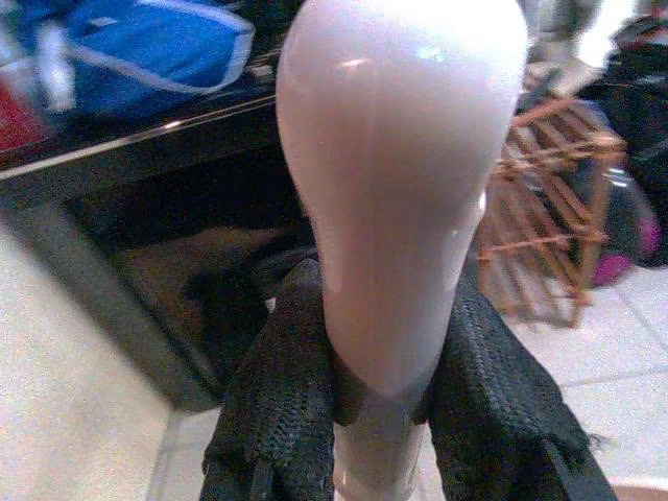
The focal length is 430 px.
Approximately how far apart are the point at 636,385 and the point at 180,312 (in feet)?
3.150

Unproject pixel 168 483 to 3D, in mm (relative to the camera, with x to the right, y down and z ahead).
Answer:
(-361, 501, 911)

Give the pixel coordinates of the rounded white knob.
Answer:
(402, 156)

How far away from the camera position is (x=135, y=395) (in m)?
0.919

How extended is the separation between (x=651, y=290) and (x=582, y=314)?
0.167 m

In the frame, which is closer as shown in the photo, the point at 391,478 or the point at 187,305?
the point at 391,478

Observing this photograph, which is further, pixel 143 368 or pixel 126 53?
pixel 143 368

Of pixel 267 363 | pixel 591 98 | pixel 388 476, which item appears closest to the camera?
pixel 267 363

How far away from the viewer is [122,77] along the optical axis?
0.561m

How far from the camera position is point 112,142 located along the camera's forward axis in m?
0.596

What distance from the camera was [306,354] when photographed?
0.211 ft

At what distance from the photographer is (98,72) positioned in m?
0.553

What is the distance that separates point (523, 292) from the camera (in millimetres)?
1045

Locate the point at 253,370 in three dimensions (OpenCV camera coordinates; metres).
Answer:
(-0.012, 0.018, 0.063)

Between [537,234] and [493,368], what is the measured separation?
3.213 feet

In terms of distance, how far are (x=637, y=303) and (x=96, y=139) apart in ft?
3.676

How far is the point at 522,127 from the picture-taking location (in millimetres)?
805

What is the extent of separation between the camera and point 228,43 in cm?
60.5
